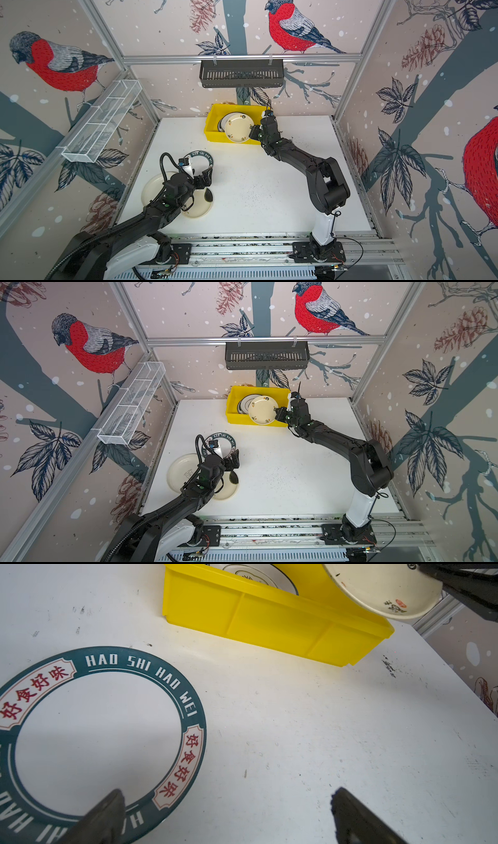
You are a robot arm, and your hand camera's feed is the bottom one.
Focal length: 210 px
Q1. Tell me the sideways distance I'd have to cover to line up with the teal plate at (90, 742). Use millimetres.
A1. 121 millimetres to the left, more or less.

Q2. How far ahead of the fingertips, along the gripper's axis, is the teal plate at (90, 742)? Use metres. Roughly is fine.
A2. The teal plate at (90, 742) is 0.09 metres ahead.

